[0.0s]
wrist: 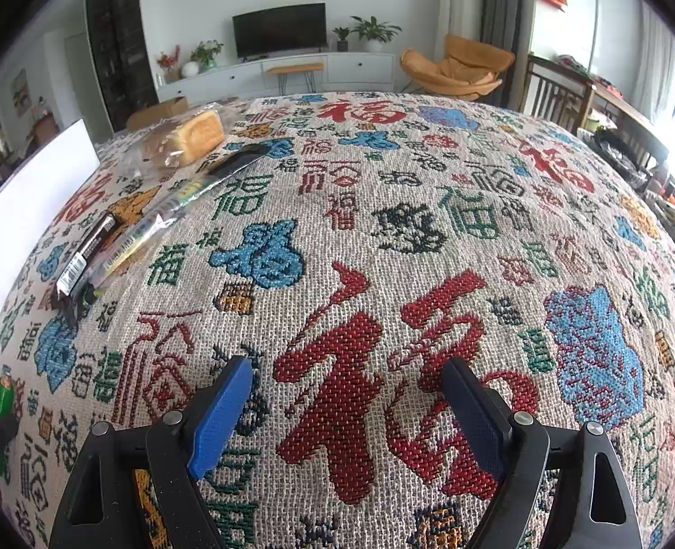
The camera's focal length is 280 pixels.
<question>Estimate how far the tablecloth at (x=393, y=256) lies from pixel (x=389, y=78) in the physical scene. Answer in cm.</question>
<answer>266.5cm</answer>
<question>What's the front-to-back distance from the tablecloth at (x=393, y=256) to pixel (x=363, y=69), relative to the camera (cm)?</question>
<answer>187.1cm</answer>
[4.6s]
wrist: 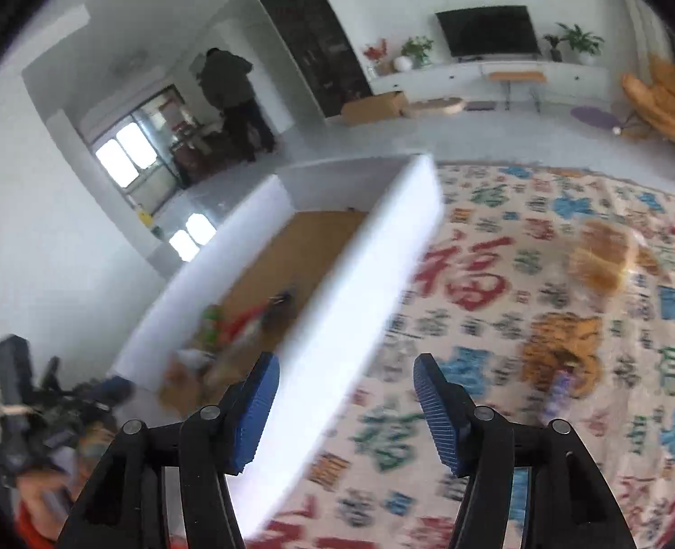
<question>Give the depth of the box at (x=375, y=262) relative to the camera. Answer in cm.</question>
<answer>24.9cm</answer>
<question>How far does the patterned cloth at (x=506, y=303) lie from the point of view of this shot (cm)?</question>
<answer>23.1cm</answer>
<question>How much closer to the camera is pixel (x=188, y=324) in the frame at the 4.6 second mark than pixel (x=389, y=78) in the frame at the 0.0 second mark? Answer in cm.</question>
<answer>166.6cm</answer>
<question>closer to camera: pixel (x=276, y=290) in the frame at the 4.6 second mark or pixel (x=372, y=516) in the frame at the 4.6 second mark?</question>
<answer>pixel (x=372, y=516) in the frame at the 4.6 second mark</answer>
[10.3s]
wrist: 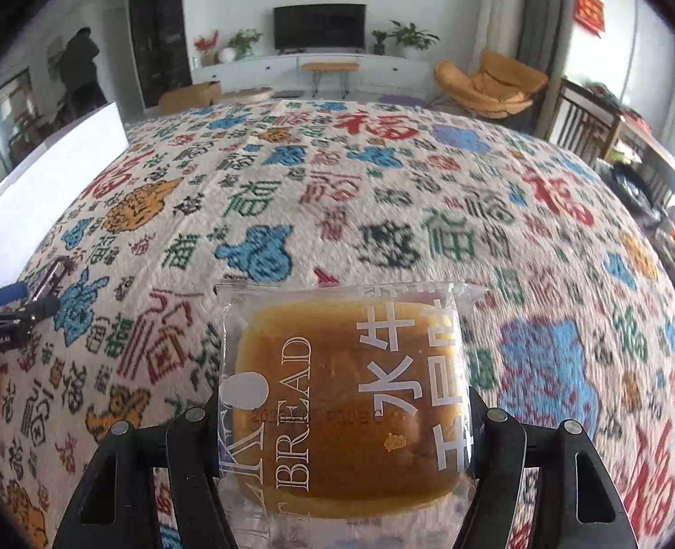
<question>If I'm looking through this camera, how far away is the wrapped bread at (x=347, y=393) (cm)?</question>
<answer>7.5cm</answer>
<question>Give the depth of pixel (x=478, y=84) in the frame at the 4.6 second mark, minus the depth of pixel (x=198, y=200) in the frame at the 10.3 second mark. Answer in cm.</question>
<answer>158.4cm</answer>
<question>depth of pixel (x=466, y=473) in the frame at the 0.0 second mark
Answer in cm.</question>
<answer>8.2cm</answer>
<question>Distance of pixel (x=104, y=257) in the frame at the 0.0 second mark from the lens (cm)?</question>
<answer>15.2cm</answer>
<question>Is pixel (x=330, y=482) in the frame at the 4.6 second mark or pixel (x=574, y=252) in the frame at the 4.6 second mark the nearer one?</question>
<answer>pixel (x=330, y=482) in the frame at the 4.6 second mark</answer>
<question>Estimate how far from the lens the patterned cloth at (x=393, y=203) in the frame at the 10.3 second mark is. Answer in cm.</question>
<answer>23.0cm</answer>
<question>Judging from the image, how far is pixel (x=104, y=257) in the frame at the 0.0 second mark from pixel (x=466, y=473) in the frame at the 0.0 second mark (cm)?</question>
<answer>25.0cm</answer>
